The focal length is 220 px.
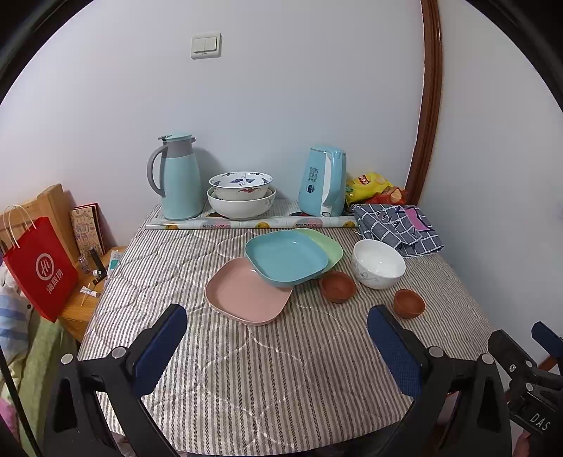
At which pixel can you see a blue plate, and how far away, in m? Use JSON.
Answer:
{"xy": [285, 258], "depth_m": 0.428}

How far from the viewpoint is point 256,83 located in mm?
518

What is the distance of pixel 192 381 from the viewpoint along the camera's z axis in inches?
9.68

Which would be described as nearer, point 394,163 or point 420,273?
point 420,273

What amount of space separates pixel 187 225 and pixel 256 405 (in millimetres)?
459

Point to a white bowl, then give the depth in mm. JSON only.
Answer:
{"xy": [378, 261], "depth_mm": 453}

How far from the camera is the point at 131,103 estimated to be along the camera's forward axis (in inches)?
18.35

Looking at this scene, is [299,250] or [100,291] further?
[100,291]

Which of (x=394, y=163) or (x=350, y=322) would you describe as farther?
(x=394, y=163)

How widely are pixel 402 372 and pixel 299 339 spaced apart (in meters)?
0.271

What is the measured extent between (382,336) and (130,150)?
0.806 metres

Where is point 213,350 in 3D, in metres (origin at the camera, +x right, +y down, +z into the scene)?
(-0.099, 0.163, 0.292)

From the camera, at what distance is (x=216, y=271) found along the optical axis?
39.3 centimetres

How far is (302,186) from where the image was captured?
2.058ft

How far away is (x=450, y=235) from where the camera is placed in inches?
23.43

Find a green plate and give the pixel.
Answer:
(325, 243)

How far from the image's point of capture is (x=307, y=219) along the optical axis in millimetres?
579

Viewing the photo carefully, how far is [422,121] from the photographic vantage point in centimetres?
59.7

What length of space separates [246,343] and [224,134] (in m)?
0.585

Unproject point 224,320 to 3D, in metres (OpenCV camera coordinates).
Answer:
(-0.091, 0.129, 0.341)

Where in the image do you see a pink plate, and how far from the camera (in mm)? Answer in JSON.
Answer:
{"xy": [242, 295], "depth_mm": 383}

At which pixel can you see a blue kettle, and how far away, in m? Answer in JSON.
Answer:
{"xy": [321, 181], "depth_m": 0.574}

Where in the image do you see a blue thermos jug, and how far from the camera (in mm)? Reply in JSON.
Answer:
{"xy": [177, 177], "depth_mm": 515}
